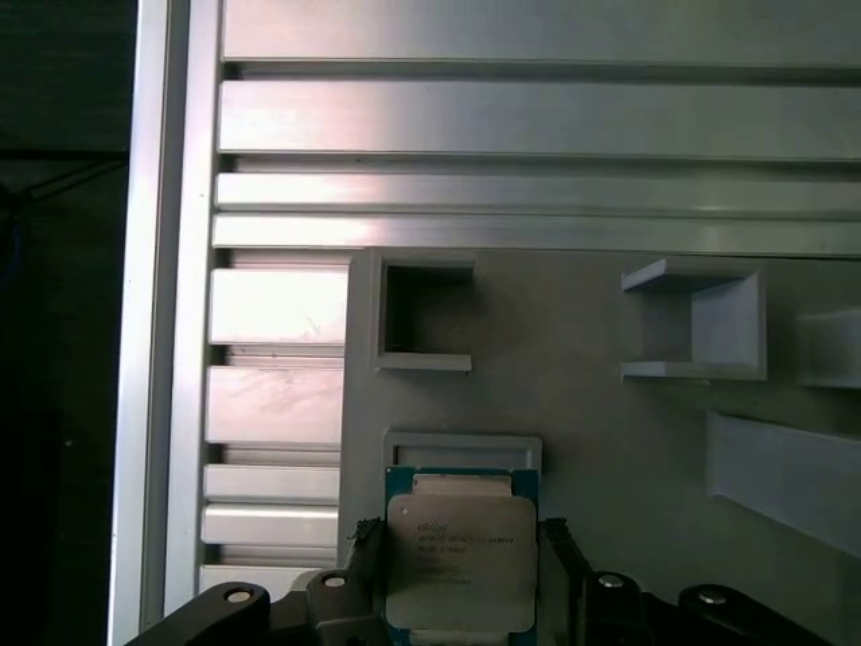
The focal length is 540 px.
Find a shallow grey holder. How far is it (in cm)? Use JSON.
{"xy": [704, 306], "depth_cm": 19.9}
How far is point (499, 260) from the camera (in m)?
0.212
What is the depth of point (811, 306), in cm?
20.9
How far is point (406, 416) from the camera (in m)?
0.208
